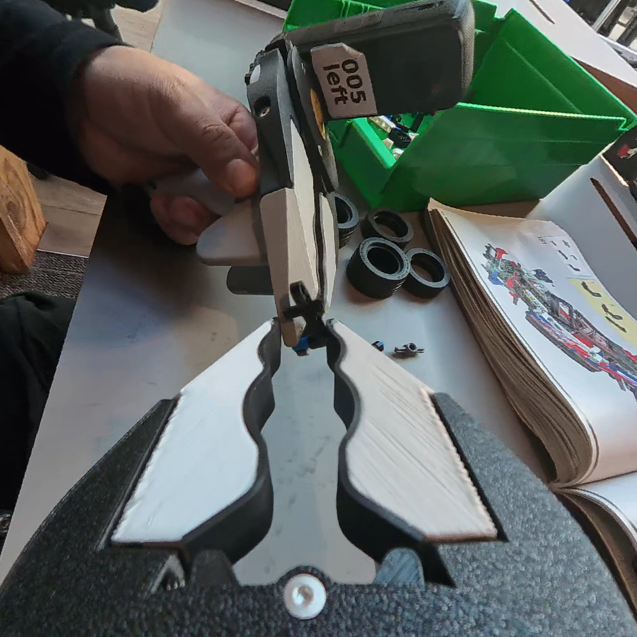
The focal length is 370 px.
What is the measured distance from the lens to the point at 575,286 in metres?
0.371

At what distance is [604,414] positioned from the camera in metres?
0.234

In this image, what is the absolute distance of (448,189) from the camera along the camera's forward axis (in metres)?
0.363

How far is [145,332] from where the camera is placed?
20.9 centimetres

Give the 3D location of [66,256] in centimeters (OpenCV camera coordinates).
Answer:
(-68.2, -15.4, 99.7)

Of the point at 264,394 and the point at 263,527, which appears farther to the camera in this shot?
the point at 264,394

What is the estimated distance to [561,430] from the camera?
0.233m

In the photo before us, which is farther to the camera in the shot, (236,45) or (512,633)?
(236,45)

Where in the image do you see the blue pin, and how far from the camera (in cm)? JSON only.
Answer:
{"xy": [302, 345], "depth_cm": 15.5}

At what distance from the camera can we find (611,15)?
8.117ft

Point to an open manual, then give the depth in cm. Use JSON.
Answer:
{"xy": [580, 325], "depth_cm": 32.0}

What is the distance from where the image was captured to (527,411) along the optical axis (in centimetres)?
25.6

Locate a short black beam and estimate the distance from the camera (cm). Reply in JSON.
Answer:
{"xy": [300, 307], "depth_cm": 15.4}

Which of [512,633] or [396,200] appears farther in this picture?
[396,200]

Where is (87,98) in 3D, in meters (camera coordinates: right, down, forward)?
(-0.122, -0.113, 0.205)

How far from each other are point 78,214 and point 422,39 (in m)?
1.183

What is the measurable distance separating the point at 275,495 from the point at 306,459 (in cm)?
2.5

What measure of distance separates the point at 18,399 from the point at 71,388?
77mm

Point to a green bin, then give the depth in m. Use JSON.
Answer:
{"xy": [486, 135], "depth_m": 0.310}

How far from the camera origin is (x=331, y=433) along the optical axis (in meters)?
0.210

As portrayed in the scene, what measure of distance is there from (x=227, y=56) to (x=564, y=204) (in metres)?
0.431
